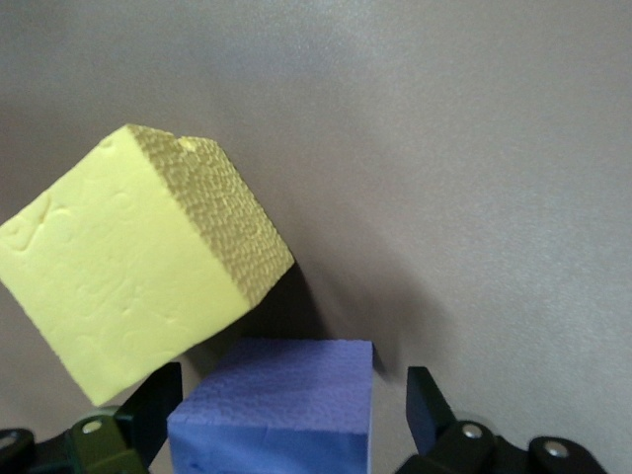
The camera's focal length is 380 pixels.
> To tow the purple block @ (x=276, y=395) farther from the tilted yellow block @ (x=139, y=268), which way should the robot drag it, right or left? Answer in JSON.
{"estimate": "right"}
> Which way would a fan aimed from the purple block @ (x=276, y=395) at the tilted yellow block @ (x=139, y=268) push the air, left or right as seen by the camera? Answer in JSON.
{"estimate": "left"}
